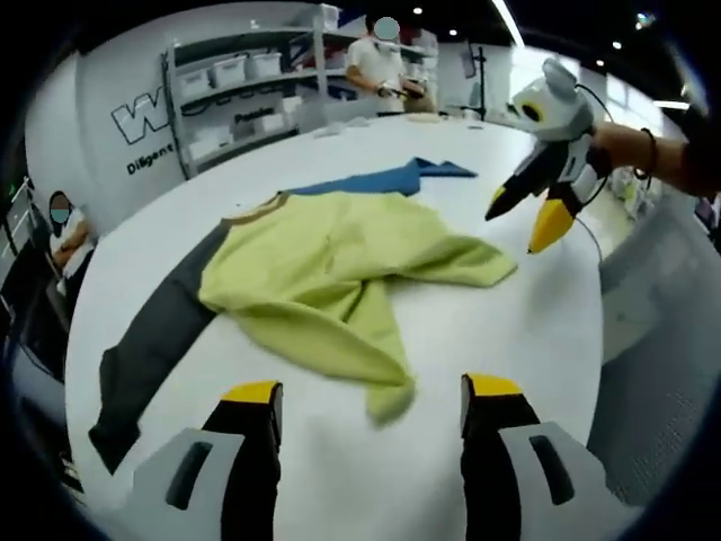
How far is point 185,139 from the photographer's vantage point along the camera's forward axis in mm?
1242

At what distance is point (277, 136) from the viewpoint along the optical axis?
7.304 ft

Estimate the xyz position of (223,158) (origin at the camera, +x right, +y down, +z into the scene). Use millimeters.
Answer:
(-1419, -1118, 1905)

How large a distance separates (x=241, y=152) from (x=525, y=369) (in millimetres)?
2692

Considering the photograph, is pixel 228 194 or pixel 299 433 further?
pixel 228 194

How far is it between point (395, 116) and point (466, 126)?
56.2cm

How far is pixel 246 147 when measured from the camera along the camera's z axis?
2.042 meters

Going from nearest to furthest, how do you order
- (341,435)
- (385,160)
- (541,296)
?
1. (341,435)
2. (541,296)
3. (385,160)

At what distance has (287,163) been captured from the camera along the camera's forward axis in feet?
1.978

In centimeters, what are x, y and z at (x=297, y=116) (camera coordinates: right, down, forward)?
(-66.1, -150.8, 194.2)

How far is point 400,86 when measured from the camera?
1340mm

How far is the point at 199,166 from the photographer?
5.626ft

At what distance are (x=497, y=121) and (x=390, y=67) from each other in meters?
2.037

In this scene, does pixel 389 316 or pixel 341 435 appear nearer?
pixel 341 435

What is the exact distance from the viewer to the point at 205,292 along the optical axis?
219mm

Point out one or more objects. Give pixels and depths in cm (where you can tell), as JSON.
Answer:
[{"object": "standing person", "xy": [377, 62]}, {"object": "seated person", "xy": [62, 231]}, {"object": "garment stand shelves", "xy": [242, 90]}, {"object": "counter", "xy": [530, 327], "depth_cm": 17.6}]

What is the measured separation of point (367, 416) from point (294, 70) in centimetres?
326.1

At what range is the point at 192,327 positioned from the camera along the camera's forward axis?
0.625ft
